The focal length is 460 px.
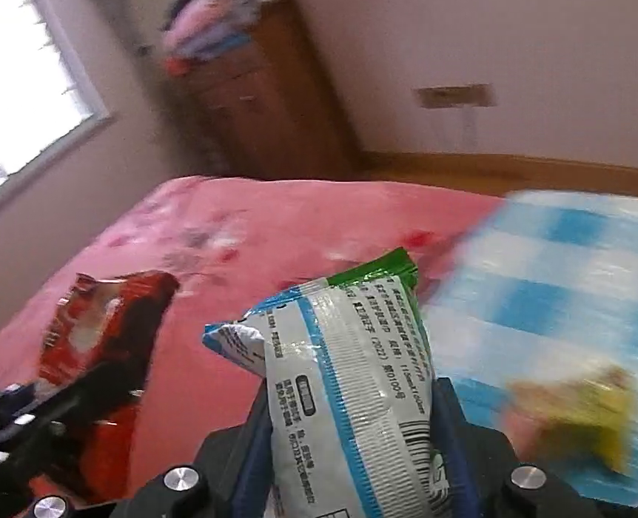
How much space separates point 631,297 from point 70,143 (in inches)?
111.42

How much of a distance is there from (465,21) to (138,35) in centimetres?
196.9

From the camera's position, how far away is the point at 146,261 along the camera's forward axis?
45.66 inches

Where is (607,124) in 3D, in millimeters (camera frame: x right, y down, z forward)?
(918, -449, 1215)

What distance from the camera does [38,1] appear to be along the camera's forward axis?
208.1cm

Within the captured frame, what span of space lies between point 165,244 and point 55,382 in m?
1.060

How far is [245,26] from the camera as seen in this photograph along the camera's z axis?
5.609 feet

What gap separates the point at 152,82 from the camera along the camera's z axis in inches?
100.62

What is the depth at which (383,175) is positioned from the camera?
6.966 ft

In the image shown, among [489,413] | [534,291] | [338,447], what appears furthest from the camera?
[534,291]

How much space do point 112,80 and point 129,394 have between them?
112.04 inches

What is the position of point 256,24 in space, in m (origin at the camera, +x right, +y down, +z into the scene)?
(-0.287, -1.008, 1.775)

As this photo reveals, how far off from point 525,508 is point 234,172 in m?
2.816

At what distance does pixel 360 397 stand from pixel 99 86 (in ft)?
9.591

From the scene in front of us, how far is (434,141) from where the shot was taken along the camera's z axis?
73.66 inches

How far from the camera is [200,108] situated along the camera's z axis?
252.5 centimetres

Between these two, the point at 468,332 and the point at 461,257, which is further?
the point at 461,257

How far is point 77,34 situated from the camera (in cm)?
227.0

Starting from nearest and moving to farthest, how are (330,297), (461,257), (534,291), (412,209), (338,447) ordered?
(338,447) < (330,297) < (534,291) < (461,257) < (412,209)

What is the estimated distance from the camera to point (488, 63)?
1.420 m

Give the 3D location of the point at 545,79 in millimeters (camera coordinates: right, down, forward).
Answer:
(733, -606, 1294)

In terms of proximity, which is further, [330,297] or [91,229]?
[91,229]

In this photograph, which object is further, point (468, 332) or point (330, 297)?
point (468, 332)
